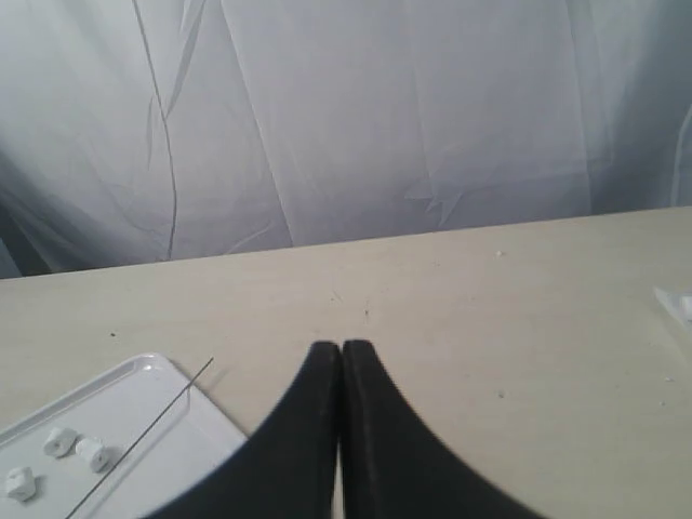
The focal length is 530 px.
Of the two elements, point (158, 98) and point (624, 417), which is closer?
point (624, 417)

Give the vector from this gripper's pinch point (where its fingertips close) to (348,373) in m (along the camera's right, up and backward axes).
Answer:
(0.001, 0.007, 0.021)

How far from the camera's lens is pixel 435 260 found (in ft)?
2.18

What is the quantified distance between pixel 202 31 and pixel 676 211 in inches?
26.24

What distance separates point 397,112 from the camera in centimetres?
76.0

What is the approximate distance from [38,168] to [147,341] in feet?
1.58

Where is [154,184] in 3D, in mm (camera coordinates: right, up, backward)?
(-319, 88, -894)

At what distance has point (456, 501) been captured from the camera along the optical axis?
2.45 inches

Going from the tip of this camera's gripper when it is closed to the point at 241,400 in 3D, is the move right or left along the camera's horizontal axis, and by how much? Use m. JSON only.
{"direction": "left", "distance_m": 0.095}

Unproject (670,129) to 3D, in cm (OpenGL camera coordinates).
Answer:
(43.5, 14.4, -71.7)

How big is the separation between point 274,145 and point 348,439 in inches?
29.76

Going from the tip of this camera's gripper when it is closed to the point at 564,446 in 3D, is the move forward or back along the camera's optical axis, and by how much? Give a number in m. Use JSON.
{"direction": "forward", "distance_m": 0.270}

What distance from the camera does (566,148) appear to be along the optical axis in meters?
0.75

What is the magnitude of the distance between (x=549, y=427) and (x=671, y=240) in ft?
1.07

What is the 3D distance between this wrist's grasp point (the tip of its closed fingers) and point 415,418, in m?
0.04

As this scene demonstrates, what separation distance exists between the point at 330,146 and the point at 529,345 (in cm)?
43.6

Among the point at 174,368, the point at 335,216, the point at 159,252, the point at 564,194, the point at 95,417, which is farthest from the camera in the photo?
the point at 159,252

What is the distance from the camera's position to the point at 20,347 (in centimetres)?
65.7

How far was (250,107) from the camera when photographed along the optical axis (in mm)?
796

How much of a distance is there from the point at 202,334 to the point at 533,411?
1.188 feet

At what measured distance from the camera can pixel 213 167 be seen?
858 mm

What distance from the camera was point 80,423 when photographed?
1.649 ft

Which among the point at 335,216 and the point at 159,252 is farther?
the point at 159,252

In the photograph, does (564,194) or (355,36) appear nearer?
(355,36)

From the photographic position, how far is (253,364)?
540 mm

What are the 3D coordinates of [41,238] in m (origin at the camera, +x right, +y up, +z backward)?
(-0.567, -0.003, -1.006)

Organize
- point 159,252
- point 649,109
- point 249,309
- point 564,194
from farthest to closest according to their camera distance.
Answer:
point 159,252, point 564,194, point 649,109, point 249,309
